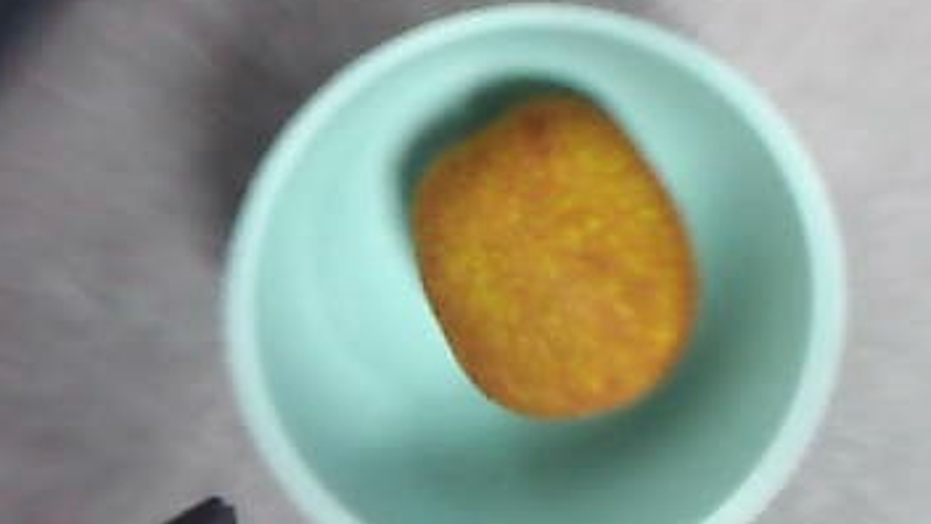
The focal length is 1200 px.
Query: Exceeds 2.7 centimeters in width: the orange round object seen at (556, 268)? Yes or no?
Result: Yes
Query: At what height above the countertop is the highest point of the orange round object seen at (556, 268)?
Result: Its top is 3.8 centimeters up.
